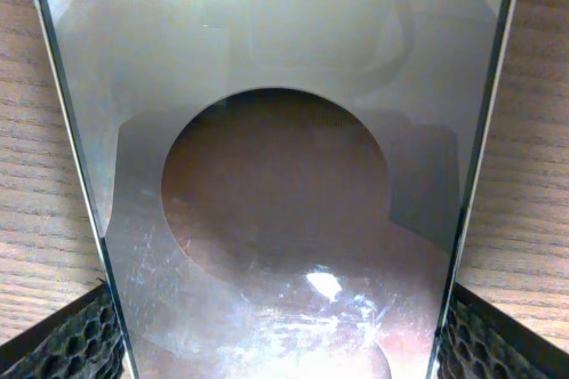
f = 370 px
How far is the phone at pixel (x=282, y=196) from where the fingertips are? No need to be exact. -> About 33 mm straight-line.
